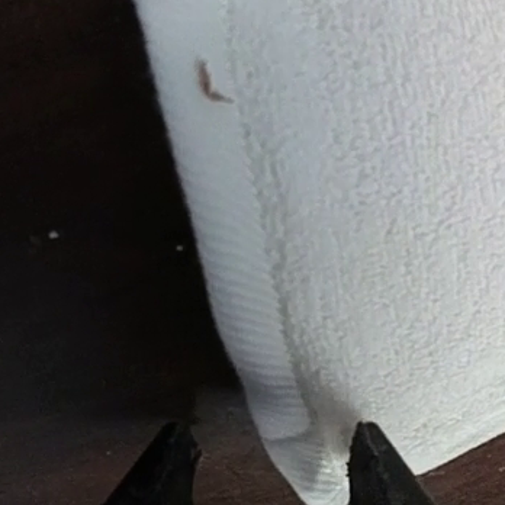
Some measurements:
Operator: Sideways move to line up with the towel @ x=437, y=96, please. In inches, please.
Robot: right: 1.2
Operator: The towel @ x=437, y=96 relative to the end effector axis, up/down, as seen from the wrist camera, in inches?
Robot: up: 2.7
